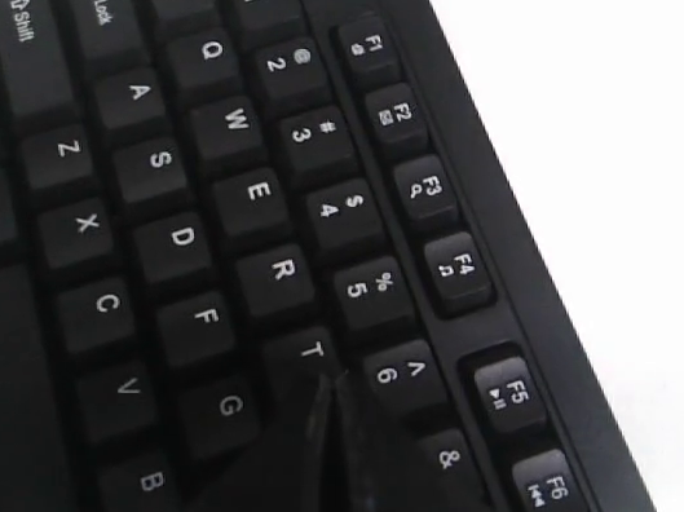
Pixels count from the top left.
Compared with the jaws, the keyboard at [193, 199] is off to the left.
Relative to where the jaws point in the wrist view, the keyboard at [193, 199] is four centimetres up.
